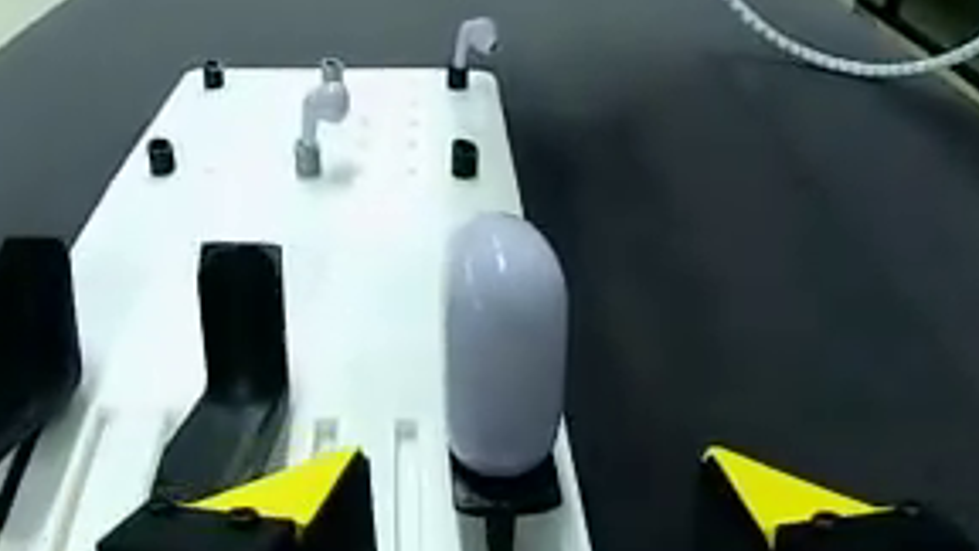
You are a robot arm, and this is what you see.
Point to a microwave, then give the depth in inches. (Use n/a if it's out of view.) n/a
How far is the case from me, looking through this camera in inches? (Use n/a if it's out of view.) 4.7in
